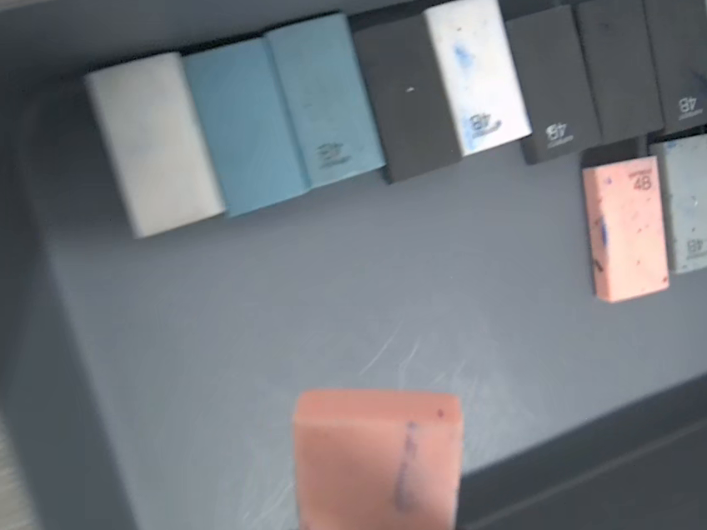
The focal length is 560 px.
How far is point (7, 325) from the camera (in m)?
0.14
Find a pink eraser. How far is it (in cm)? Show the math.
Position in the image: (621, 187)
Opposite edges: (618, 162), (634, 296)
Span in the image = √((634 − 618)² + (296 − 162)²) = 135 px
Physical span ≈ 4.4 cm
Depth = focal length × physical span / span in the image = 560 × 4.4 / 135 = 18.3 cm
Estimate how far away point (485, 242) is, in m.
0.19
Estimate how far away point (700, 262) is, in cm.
20.2
